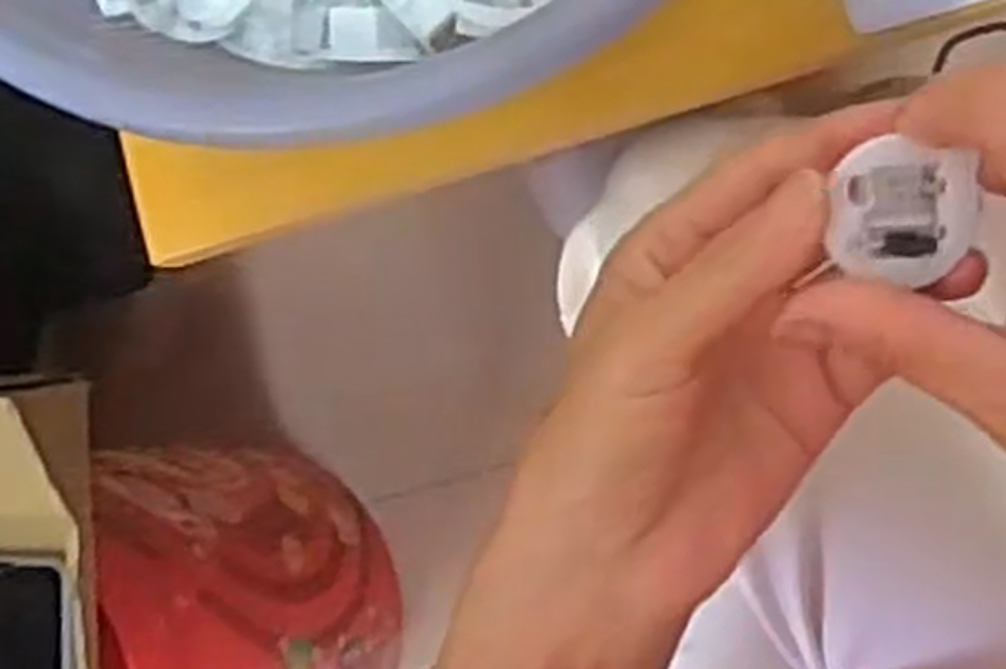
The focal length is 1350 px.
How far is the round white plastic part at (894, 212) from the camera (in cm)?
28.8
